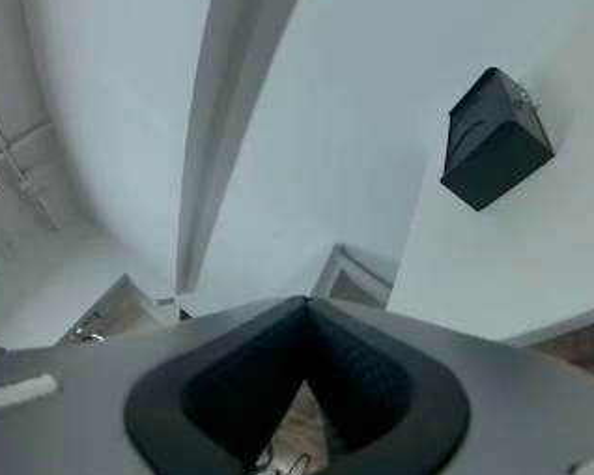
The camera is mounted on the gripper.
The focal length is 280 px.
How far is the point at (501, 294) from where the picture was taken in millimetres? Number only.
272

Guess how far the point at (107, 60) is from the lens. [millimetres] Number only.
860

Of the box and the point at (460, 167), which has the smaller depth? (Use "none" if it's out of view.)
box

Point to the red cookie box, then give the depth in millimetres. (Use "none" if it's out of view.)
none

